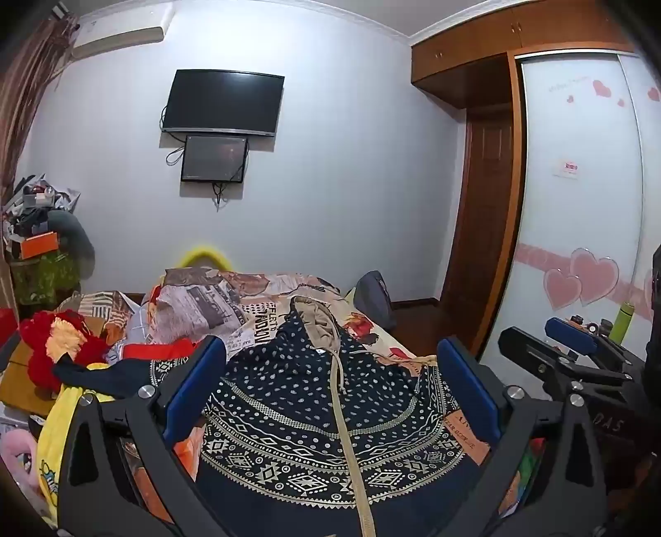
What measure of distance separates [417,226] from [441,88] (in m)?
1.280

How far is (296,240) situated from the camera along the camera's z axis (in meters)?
1.706

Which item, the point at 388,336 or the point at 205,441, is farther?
the point at 388,336

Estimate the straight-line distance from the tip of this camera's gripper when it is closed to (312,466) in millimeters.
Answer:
255

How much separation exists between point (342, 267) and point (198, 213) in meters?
1.093

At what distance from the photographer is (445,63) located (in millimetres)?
1261

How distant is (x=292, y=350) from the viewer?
54.3 cm

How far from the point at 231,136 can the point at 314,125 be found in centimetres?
55.8

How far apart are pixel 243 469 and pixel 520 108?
5.589 ft

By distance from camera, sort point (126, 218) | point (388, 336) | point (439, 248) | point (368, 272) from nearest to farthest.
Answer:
point (388, 336), point (126, 218), point (368, 272), point (439, 248)

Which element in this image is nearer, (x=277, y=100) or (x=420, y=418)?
(x=420, y=418)

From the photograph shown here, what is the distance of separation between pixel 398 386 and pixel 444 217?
6.804ft

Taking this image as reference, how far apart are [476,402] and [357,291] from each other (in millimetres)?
1791

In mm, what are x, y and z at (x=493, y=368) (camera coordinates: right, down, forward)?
(935, 582, 1164)

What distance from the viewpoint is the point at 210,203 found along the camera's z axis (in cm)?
140.9

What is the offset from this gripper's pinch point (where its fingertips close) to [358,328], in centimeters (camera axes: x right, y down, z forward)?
(9.2, 17.0, 70.6)

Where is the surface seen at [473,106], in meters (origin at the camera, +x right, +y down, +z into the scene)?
(1.355, -1.530, 1.772)

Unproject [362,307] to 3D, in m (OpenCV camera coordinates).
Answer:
(0.221, 0.283, 1.788)

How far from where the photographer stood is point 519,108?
0.873m

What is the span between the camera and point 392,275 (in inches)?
84.21

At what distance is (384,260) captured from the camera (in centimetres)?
205.6

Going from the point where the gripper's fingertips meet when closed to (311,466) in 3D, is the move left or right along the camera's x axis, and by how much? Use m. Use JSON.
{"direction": "left", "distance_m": 0.025}

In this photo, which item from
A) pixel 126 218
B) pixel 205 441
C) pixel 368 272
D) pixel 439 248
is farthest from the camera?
pixel 439 248

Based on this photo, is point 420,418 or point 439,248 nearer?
point 420,418

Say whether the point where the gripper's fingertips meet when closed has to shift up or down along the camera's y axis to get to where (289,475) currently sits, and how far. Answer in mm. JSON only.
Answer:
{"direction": "down", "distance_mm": 225}

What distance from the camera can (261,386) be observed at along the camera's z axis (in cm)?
44.4

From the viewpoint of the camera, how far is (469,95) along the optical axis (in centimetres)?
157.4
